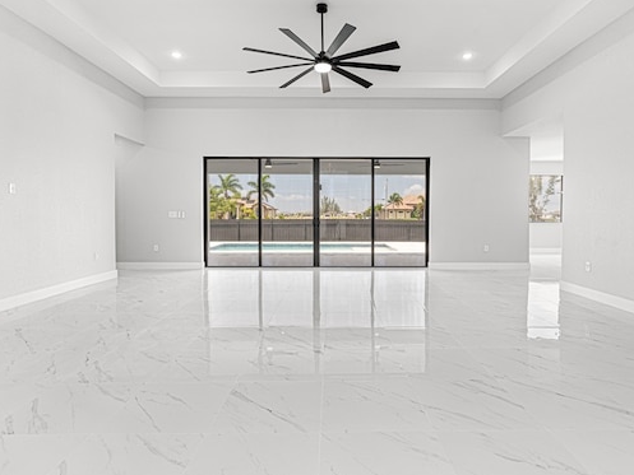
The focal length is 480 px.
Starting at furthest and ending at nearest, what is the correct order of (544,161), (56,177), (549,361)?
1. (544,161)
2. (56,177)
3. (549,361)

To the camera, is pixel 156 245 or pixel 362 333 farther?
pixel 156 245

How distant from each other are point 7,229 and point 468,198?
775 centimetres

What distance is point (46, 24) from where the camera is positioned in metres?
5.82

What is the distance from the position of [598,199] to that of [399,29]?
11.4ft

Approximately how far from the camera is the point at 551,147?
11.9m

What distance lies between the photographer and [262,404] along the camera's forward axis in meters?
2.70

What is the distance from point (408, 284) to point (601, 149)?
324 cm

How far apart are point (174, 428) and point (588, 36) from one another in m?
6.52

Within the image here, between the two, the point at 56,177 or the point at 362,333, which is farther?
the point at 56,177

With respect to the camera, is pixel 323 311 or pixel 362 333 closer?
pixel 362 333

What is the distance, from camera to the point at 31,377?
319cm

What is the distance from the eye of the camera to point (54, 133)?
21.2ft

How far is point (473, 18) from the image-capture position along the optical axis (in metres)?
6.10

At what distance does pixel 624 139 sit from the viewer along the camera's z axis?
17.8 ft

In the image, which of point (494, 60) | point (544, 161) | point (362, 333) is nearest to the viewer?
point (362, 333)

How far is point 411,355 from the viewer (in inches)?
142

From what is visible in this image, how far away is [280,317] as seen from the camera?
503 cm

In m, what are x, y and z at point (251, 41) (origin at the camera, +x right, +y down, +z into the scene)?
(-0.95, -2.89, 6.97)

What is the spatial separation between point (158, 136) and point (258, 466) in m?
8.61

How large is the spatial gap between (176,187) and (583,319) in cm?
754

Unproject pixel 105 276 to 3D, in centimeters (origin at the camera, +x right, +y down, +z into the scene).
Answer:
(-344, 64, 788)

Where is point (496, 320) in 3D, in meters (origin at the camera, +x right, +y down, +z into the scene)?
(1.84, 0.84, 4.85)
